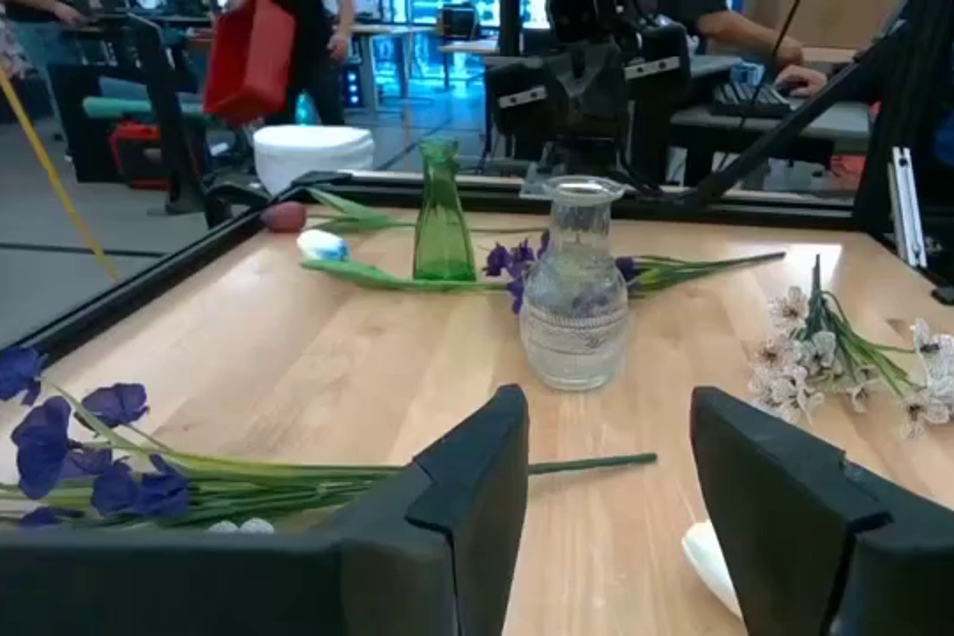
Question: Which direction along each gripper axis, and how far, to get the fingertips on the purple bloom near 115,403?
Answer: It's 217mm left, 69mm down and 136mm forward.

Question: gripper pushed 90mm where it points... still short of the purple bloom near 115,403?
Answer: Yes

